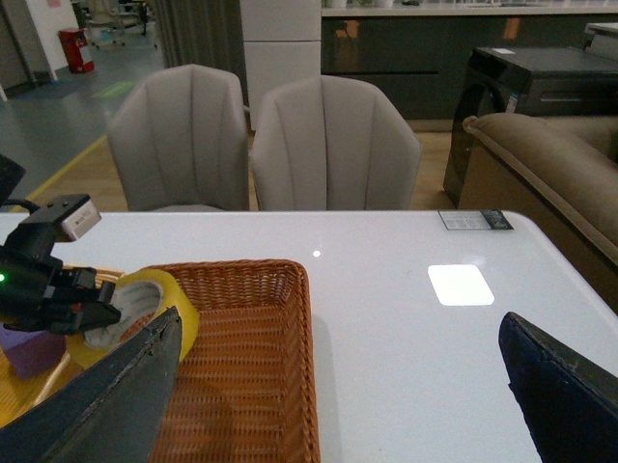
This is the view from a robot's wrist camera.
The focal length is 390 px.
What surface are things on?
A white table

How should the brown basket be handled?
Hold it by its firm rim and keep it level so nothing inside spills out.

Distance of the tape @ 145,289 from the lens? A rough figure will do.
17 inches

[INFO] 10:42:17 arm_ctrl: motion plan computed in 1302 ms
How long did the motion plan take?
1302 ms

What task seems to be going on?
Moving a yellow ring-shaped item at the basket

